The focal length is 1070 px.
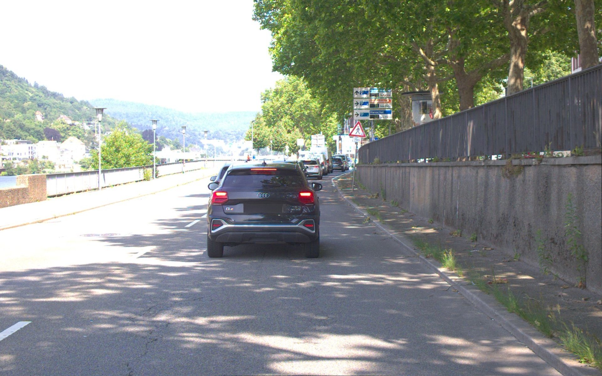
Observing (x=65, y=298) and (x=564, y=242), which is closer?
(x=65, y=298)

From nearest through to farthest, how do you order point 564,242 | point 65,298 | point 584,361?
point 584,361 < point 65,298 < point 564,242

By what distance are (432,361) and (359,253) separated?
31.7 ft

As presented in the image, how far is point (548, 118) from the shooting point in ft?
48.4

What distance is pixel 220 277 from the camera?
46.2ft

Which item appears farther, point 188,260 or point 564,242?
point 188,260

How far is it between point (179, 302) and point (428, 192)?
16856 millimetres

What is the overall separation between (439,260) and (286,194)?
8.22ft

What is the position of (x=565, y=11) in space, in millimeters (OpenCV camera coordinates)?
(8492, -5462, 34211)

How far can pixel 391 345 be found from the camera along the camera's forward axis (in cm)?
904

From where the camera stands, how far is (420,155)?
31436mm

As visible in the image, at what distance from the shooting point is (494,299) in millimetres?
11400

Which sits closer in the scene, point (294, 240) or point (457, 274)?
point (457, 274)

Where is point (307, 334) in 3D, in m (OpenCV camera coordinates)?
(0.08, 1.33, 9.57)

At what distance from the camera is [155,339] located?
9.34 metres

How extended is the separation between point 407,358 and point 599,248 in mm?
3933

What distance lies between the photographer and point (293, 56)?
172 feet

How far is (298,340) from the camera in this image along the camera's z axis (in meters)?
9.38

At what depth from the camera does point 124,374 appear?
25.3 feet

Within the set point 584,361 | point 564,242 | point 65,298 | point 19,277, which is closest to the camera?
point 584,361

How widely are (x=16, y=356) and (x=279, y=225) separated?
26.3 feet

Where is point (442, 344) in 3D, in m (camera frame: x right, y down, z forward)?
(1.24, 1.38, 9.32)

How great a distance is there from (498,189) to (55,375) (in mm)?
11343
